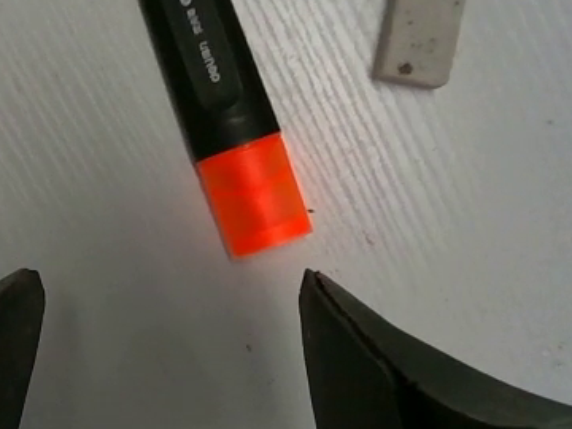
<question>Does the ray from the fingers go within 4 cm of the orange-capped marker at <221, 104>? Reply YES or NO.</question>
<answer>YES</answer>
